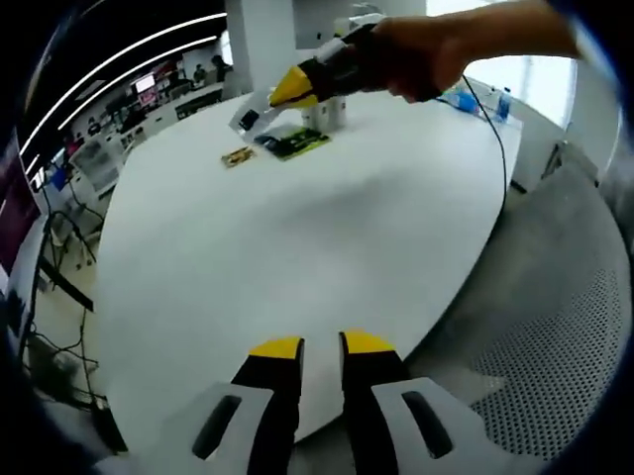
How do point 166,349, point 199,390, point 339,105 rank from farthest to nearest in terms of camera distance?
point 339,105
point 166,349
point 199,390

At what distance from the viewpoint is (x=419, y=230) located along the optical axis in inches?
8.76

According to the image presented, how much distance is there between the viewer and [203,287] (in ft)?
0.62

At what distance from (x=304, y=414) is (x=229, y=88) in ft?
7.50

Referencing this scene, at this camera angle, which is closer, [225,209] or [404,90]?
[404,90]

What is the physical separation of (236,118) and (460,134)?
55.6cm

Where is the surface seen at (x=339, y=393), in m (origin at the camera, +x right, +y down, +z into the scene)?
(0.014, 0.117, 0.126)

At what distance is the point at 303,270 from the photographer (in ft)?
0.65

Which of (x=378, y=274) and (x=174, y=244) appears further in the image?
(x=174, y=244)

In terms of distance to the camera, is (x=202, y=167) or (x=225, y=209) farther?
(x=202, y=167)

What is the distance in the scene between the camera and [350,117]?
1.538 feet

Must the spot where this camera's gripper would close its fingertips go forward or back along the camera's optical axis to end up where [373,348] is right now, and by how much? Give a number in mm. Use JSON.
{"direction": "back", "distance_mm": 41}

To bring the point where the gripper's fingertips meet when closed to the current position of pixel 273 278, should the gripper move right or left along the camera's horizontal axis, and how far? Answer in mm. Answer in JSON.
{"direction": "left", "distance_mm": 42}

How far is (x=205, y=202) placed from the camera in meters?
0.28

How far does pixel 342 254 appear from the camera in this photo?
208 mm

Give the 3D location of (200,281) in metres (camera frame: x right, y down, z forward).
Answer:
(-0.127, 0.047, 0.193)

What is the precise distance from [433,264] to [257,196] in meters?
0.23

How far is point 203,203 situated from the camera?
276mm

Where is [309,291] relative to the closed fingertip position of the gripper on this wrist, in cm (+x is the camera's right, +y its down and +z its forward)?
(-0.8, -0.2, 6.0)

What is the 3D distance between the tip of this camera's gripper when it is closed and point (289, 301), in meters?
0.06

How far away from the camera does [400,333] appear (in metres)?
0.15

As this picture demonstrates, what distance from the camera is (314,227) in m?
0.23

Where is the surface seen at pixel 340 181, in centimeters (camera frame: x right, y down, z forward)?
(2.7, -7.8, 28.6)

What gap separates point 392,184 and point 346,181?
0.07 meters

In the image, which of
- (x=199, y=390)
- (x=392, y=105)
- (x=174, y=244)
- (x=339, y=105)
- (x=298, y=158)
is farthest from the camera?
(x=392, y=105)

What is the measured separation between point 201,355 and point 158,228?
21.4 cm

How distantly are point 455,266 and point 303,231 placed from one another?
171 mm
